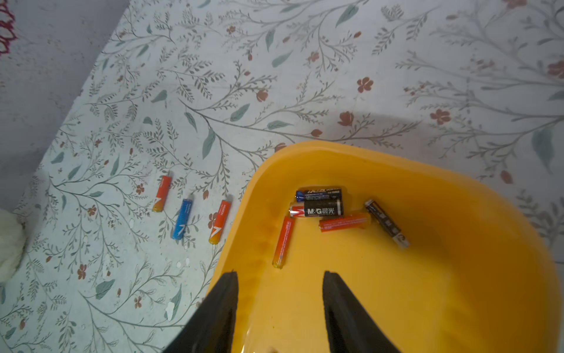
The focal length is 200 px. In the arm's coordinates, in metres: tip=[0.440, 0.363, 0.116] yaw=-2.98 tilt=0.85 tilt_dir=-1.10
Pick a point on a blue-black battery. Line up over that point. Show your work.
Blue-black battery: at (186, 202)
Spot straight below the gripper: (312, 267)
Error right in the picture: about -0.145 m
Error up in the picture: about 0.060 m
Picture right, in the arm's axes = (cos(yaw), sin(yaw)) = (cos(-2.98), sin(-2.98)) = (-0.987, -0.161)
Picture up, in the arm's axes = (-sin(yaw), cos(yaw)) = (0.161, -0.987)
Move = error right * picture right + error up * picture up = -0.145 * (-0.987, -0.161) + 0.060 * (0.161, -0.987) = (0.153, -0.036) m
Target = tip + move = (0.440, 0.363) + (0.153, -0.036) = (0.593, 0.327) m
Distance to move = sqrt(0.153^2 + (-0.036)^2) = 0.157 m
Already lined up (within 0.02 m)? 0.157 >= 0.02, so no
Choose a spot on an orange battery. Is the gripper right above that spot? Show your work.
Orange battery: at (226, 205)
Spot straight below the gripper: (312, 267)
Error right in the picture: about -0.091 m
Error up in the picture: about 0.055 m
Picture right, in the arm's axes = (cos(yaw), sin(yaw)) = (cos(-2.98), sin(-2.98)) = (-0.987, -0.161)
Picture up, in the arm's axes = (-sin(yaw), cos(yaw)) = (0.161, -0.987)
Move = error right * picture right + error up * picture up = -0.091 * (-0.987, -0.161) + 0.055 * (0.161, -0.987) = (0.099, -0.040) m
Target = tip + move = (0.440, 0.363) + (0.099, -0.040) = (0.539, 0.323) m
Distance to move = sqrt(0.099^2 + (-0.040)^2) = 0.107 m
Lined up (within 0.02 m)? 0.107 >= 0.02, so no
